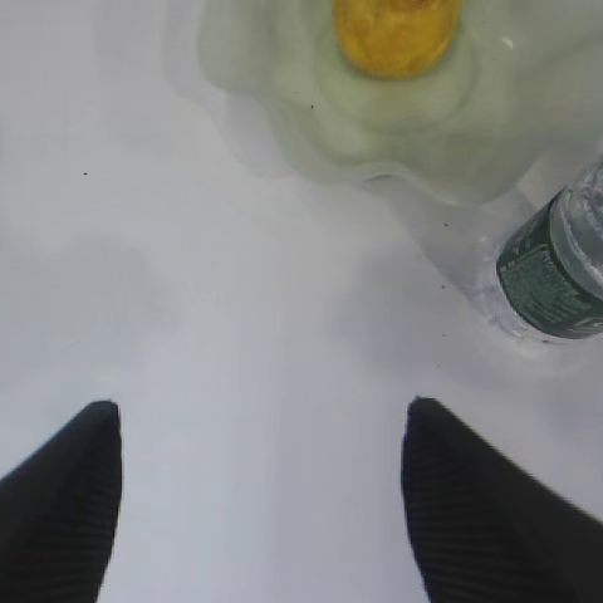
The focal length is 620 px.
the yellow pear side relative to gripper (left/right):
Right
tool-frame up/down offset to the yellow pear:
Up 7.5 centimeters
the bottle lateral offset from jaws:
Right 11.7 centimeters
fingers to the yellow pear forward along the approach axis:
22.7 centimeters
